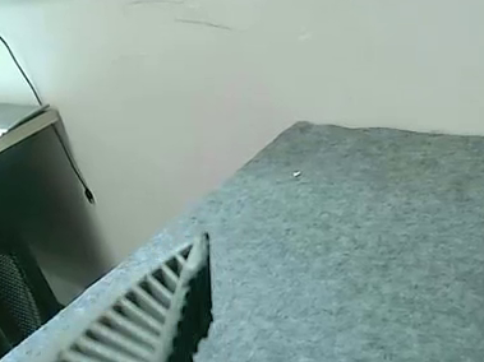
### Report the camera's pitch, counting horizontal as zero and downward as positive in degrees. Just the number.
27

